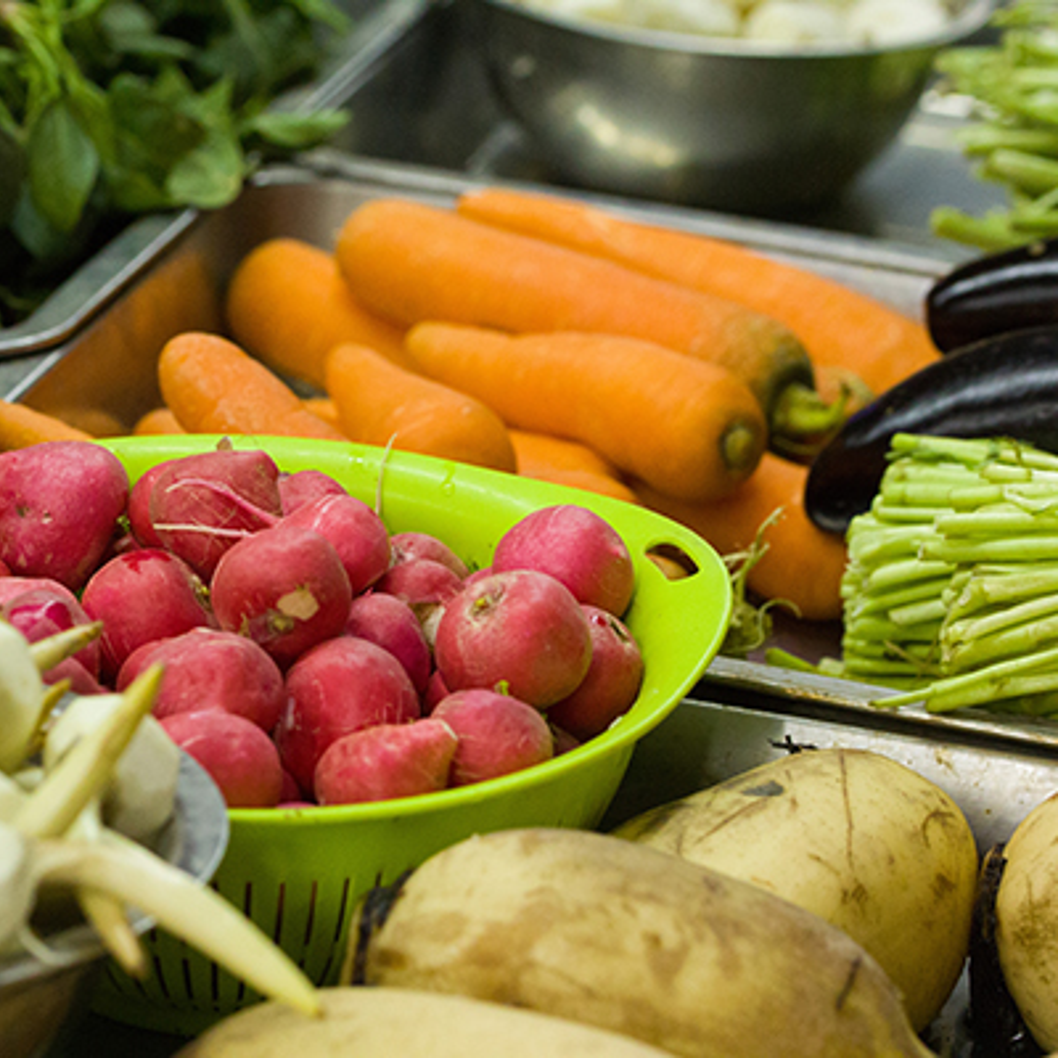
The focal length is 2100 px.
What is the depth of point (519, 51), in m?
1.14
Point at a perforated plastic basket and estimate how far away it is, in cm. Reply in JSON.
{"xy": [392, 834], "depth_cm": 54.0}
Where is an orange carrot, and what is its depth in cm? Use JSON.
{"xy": [564, 300], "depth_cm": 95.2}
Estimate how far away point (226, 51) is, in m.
1.15
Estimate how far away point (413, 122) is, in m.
1.31
